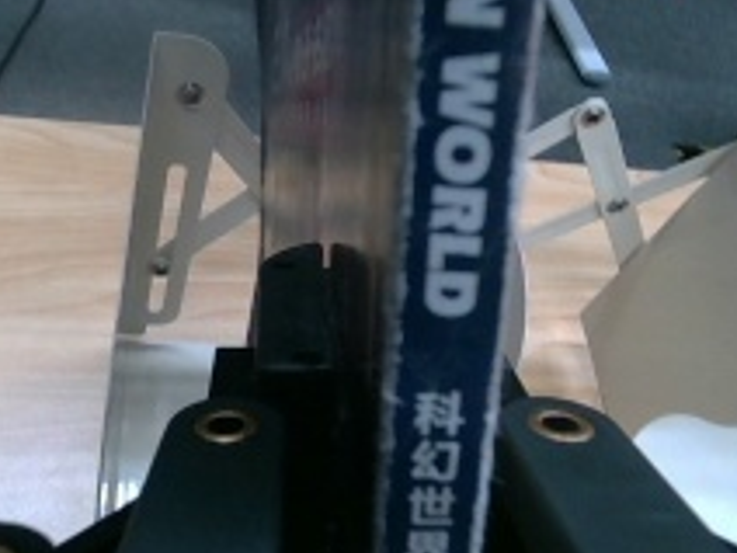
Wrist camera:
Point [112, 57] appears at a camera distance of 1.397m.
From the lens, point [672, 509] is about 0.067m away.
Relative to the camera, the magazine near [450, 196] sits at a depth of 0.050m.
Of point [130, 426] and point [206, 106], the camera is farther from point [130, 426].
From the viewpoint of this photo, point [589, 22] is 2.010m away.
A straight line from point [672, 509] to the magazine near [450, 196] would be 0.036m long.
The direct distance between point [206, 106] and point [630, 67] works out to 1.877m.
